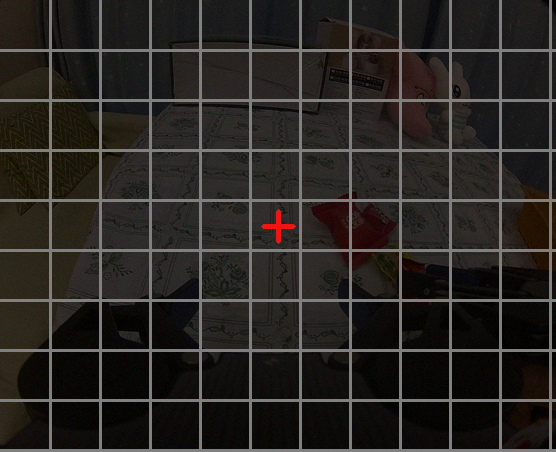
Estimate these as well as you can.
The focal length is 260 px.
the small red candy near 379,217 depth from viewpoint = 24.2 centimetres
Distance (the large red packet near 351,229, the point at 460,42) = 70.7 centimetres
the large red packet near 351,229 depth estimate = 22.1 centimetres
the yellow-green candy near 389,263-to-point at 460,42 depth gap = 22.9 centimetres
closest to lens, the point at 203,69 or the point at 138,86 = the point at 203,69
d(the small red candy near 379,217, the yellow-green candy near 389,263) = 5.1 centimetres
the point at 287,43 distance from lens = 36.7 centimetres
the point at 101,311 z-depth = 7.5 centimetres
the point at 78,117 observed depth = 73.8 centimetres
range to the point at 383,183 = 31.0 centimetres
